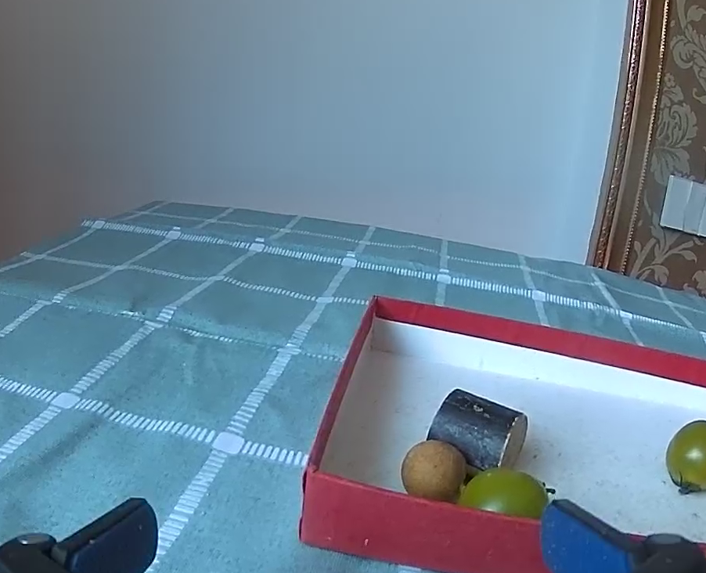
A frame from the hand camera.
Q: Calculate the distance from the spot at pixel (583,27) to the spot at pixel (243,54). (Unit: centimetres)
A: 52.5 cm
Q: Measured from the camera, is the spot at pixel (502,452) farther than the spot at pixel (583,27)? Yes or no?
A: no
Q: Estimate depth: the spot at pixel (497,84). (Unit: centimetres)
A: 84.4 cm
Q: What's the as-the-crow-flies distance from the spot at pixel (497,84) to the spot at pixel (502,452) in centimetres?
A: 74.8 cm
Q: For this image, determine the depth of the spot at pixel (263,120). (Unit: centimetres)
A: 84.5 cm
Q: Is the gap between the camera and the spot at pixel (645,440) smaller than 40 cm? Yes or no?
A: yes
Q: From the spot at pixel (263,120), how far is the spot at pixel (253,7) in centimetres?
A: 17.7 cm
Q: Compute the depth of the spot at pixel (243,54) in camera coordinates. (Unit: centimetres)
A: 81.5 cm
